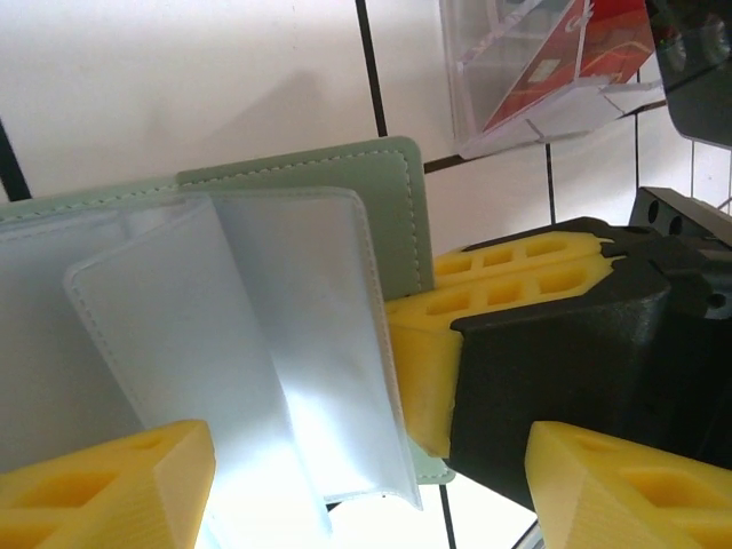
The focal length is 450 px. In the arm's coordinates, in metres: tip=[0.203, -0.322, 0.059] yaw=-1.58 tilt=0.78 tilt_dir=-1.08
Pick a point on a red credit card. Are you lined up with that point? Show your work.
Red credit card: at (561, 57)
Where the gripper would land if it went straight down: (318, 413)
Gap right in the picture ≈ 0.086 m
Gap up in the picture ≈ 0.098 m
Picture right, in the arm's axes = (cos(yaw), sin(yaw)) = (cos(-1.58), sin(-1.58)) = (-0.009, -1.000)
Picture up, in the arm's axes = (-sin(yaw), cos(yaw)) = (1.000, -0.009)
Move = gap right × picture right + gap up × picture up = 0.086 × (-0.009, -1.000) + 0.098 × (1.000, -0.009) = (0.097, -0.087) m
Goal = tip + move = (0.203, -0.322) + (0.097, -0.087) = (0.300, -0.409) m
Distance to move = √(0.097² + (-0.087)²) = 0.130 m
Lined up (within 0.02 m)? 0.130 ≥ 0.02, so no
